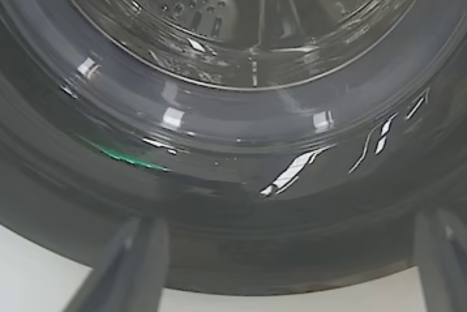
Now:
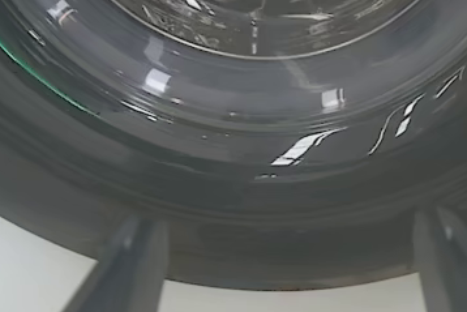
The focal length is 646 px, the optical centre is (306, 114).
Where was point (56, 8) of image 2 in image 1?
[85, 65]
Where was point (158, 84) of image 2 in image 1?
[174, 120]
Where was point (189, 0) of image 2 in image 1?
[193, 43]
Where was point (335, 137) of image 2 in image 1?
[327, 154]
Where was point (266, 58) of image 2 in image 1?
[264, 88]
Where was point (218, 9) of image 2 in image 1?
[219, 49]
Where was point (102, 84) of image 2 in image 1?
[126, 125]
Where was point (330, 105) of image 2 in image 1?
[321, 125]
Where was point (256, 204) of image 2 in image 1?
[267, 219]
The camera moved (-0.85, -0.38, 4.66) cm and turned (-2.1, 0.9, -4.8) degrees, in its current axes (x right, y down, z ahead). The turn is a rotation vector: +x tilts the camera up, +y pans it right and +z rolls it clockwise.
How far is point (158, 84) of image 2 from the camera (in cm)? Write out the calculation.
Same point in image 1: (174, 120)
Lens distortion: small
Corrected for the turn = (174, 120) rotated by (2.1, -0.9, 4.8) degrees = (164, 85)
Disparity in x = 164 - 158 = 6 px, too small to triangulate
Depth by eye ≈ 37.7 cm
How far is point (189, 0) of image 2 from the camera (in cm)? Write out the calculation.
Same point in image 1: (193, 43)
Lens distortion: small
Corrected for the turn = (193, 43) rotated by (2.1, -0.9, 4.8) degrees = (189, 9)
Disparity in y = 9 - 0 = 9 px, too small to triangulate
Depth by eye ≈ 37.3 cm
